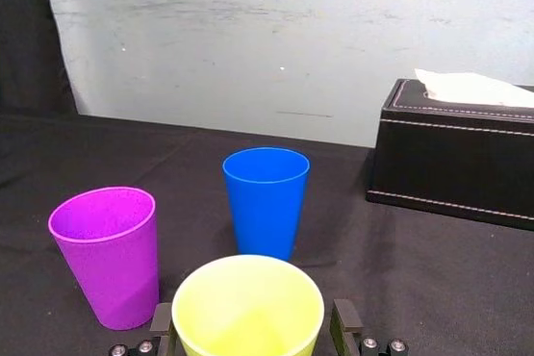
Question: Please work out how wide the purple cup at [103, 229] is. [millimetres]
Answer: That'd be about 54 millimetres.

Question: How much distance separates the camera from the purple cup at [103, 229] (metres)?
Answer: Estimated at 0.262 metres.

